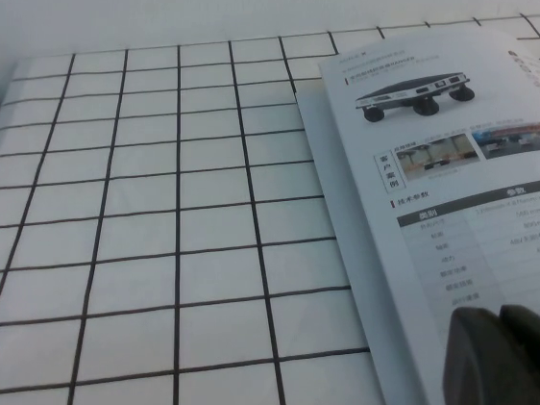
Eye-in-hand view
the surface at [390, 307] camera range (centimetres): 31.6
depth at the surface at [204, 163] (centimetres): 42.1
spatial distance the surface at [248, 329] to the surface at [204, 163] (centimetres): 15.2
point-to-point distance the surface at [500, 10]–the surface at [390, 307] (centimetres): 40.1
